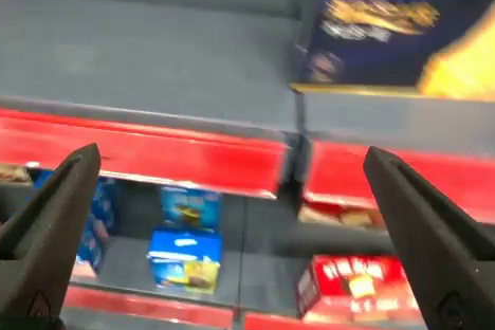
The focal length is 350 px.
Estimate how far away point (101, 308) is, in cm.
58.7
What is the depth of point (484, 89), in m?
0.226
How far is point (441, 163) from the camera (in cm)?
20.7
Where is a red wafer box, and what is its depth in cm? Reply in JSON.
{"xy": [353, 289], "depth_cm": 45.5}
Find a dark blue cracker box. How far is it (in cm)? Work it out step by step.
Position in the image: (184, 252)
Endpoints: (148, 254), (219, 264)
Apparent size = sqrt((219 - 148)^2 + (264 - 254)^2) = 72 px
Physical size ≈ 9.5 cm
Depth = focal length * physical size / apparent size = 350 * 9.5 / 72 = 46.2 cm
